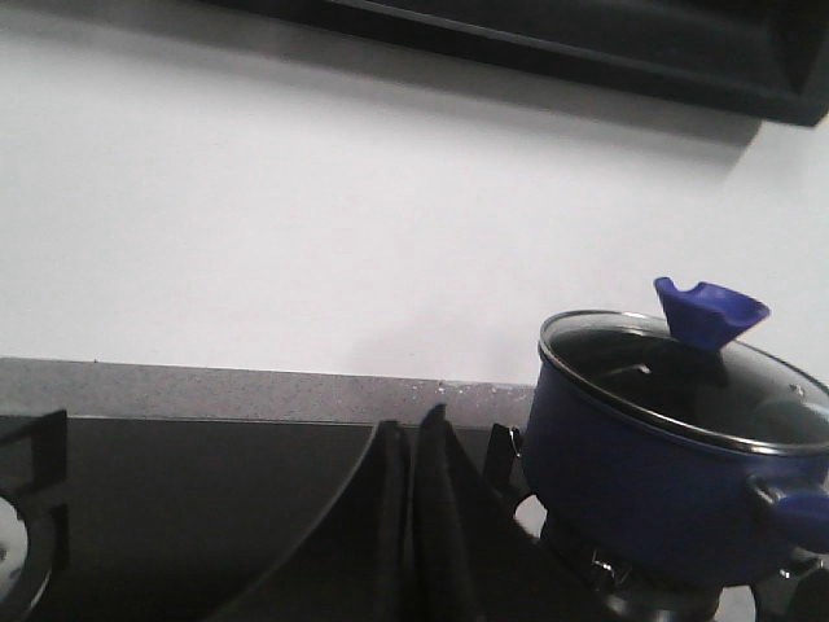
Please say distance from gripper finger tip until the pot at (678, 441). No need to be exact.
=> 22 centimetres
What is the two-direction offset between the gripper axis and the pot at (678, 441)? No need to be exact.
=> 12 centimetres right, then 10 centimetres down
